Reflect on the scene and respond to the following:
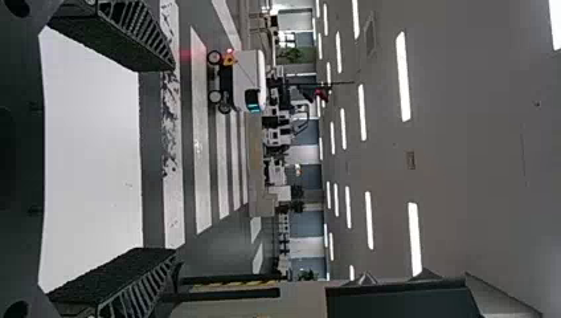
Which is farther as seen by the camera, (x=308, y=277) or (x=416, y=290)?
(x=308, y=277)

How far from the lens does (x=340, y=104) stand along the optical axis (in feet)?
28.936

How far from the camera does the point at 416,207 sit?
391.5 cm

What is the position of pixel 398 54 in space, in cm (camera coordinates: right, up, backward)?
(165.1, 149.0, -414.6)

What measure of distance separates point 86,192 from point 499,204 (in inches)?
111.17

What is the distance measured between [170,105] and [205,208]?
134.8 centimetres

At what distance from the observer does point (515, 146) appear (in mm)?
2130

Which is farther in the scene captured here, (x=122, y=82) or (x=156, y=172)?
(x=156, y=172)

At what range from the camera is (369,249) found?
251.45 inches

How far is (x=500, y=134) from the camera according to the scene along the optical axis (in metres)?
2.268

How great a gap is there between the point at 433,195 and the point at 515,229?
1.265 metres

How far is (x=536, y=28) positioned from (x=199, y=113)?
2983 millimetres

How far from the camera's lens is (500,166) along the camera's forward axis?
2.286m

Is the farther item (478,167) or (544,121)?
(478,167)

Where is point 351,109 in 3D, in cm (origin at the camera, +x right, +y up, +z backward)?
(174.6, 127.7, -757.6)

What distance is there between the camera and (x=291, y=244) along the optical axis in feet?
41.862

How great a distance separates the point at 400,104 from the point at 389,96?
1.652 feet

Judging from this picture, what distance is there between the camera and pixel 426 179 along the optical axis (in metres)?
3.568

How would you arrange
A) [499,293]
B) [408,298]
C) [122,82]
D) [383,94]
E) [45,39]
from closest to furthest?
[45,39], [122,82], [408,298], [499,293], [383,94]

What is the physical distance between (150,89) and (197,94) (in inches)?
44.14

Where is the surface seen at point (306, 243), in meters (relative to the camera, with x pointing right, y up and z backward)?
(0.936, -3.758, -12.650)

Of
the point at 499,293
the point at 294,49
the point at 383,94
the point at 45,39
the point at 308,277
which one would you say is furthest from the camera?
the point at 294,49

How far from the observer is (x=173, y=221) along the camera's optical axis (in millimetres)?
2448
